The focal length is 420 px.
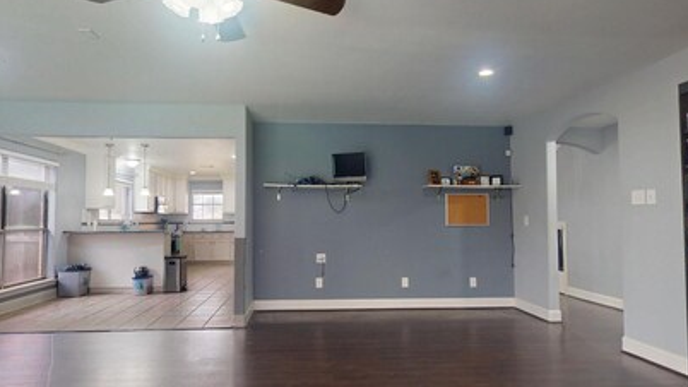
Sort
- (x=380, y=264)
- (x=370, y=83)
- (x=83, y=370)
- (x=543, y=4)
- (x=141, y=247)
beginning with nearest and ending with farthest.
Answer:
1. (x=543, y=4)
2. (x=83, y=370)
3. (x=370, y=83)
4. (x=380, y=264)
5. (x=141, y=247)

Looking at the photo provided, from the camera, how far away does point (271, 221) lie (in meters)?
5.65

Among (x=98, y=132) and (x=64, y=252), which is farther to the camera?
(x=64, y=252)

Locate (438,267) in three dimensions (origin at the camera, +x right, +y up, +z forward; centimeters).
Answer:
(128, -102, 586)

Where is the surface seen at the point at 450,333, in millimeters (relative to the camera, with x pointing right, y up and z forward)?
(1115, -1480, 4524)

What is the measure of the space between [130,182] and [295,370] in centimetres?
802

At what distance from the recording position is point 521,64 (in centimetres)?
373

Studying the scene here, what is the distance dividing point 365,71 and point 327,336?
8.69 feet

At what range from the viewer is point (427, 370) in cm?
338

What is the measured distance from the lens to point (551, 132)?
5.10 meters

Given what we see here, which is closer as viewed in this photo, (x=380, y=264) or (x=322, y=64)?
(x=322, y=64)

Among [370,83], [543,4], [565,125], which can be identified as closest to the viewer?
[543,4]

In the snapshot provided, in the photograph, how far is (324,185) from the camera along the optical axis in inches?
220

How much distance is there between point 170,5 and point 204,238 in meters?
10.1

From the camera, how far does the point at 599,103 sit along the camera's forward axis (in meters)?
4.30

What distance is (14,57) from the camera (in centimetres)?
334

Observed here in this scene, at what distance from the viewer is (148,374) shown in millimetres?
3200

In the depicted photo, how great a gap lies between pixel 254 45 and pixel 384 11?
1.05 m

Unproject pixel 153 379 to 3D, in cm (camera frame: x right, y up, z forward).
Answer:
(-144, -140, 310)

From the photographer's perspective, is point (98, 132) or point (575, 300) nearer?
point (98, 132)

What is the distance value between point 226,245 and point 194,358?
26.6 ft

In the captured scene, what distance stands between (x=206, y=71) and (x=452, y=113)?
3.06 m

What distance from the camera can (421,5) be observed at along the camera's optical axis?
269cm
